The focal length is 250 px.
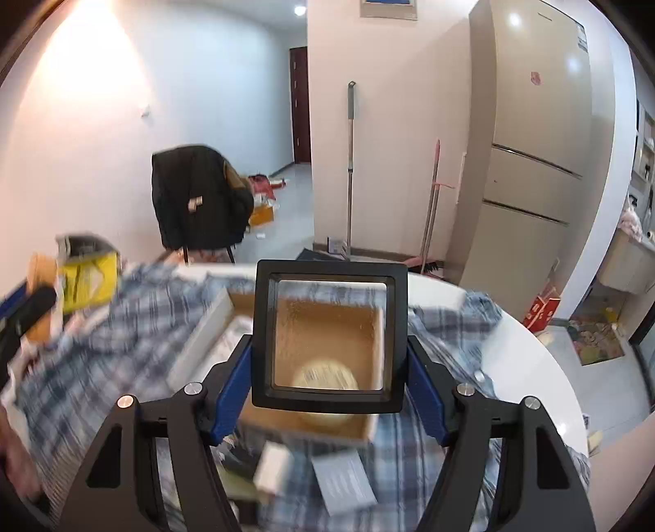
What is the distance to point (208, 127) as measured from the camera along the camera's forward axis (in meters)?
2.008

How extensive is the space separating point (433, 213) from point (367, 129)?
2.028 feet

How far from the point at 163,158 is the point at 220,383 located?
153.5cm

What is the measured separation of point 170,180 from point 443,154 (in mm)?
1588

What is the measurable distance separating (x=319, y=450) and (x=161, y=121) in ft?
7.578

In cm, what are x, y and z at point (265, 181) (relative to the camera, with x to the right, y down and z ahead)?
(-67.6, -103.2, 263.7)

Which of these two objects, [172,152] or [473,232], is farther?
[172,152]

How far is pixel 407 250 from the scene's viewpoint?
1.654 m

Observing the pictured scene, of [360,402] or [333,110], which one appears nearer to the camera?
[360,402]

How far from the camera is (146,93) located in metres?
1.168

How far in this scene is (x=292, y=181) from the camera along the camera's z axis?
3402 mm

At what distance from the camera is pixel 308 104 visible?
346.1 cm

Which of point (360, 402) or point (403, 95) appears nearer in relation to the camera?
point (360, 402)

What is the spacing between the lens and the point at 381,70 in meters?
1.042

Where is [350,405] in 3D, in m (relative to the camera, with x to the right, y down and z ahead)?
(0.010, 0.057, 0.097)

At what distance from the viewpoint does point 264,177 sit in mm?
2721

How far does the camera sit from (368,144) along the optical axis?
52.45 inches
